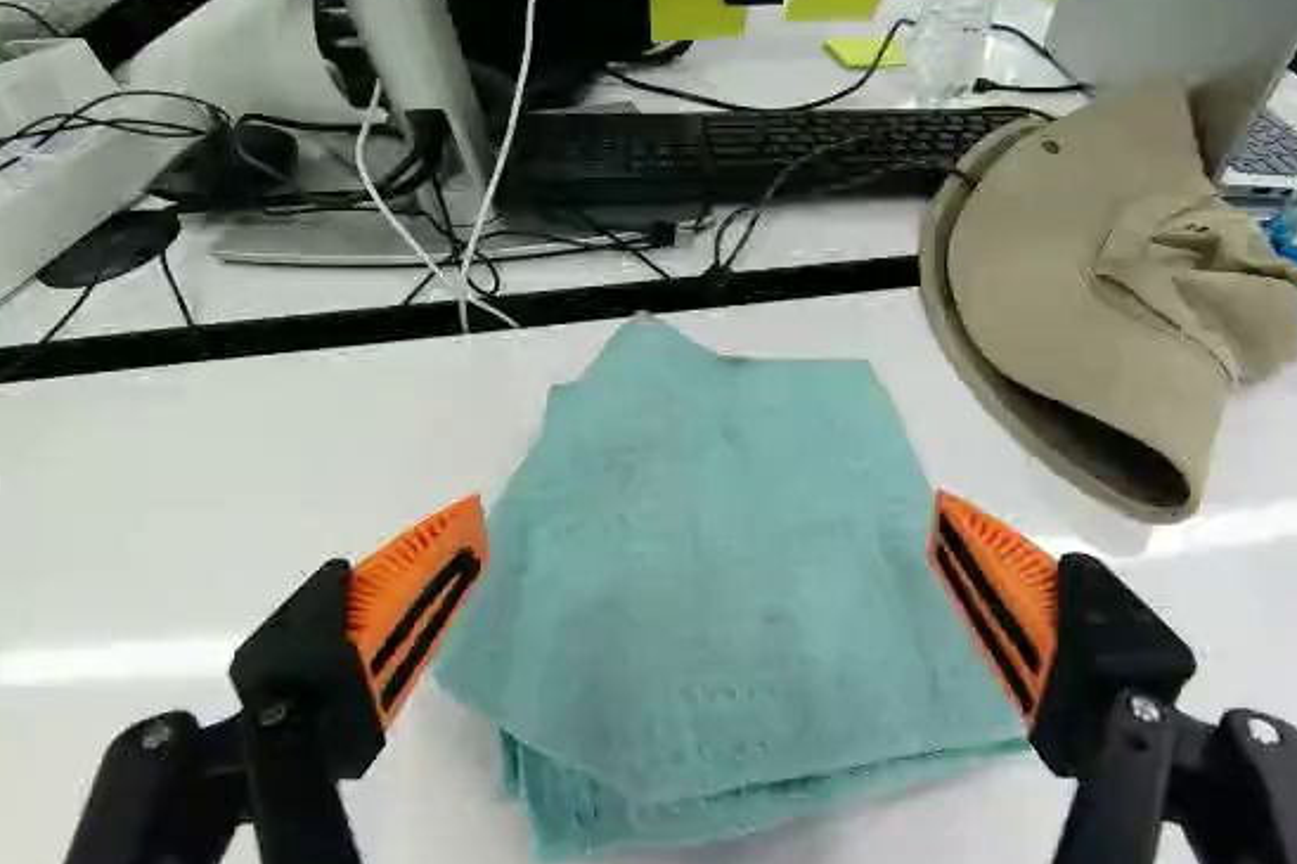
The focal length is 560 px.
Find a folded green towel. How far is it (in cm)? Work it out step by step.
Location: (713, 600)
Endpoints: (454, 696), (932, 489)
Apparent size = sqrt((932 - 454)^2 + (696 - 489)^2) = 521 px
Actual size ≈ 20.7 cm
Depth = focal length * actual size / apparent size = 560 * 20.7 / 521 = 22.2 cm
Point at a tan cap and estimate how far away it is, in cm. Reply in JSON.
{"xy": [1130, 280], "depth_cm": 31.6}
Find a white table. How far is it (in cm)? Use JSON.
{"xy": [136, 481], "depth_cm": 27.2}
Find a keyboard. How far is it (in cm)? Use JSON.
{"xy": [727, 155], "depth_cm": 40.9}
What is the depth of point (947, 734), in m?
0.190
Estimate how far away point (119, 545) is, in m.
0.250
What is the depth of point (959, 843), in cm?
18.3
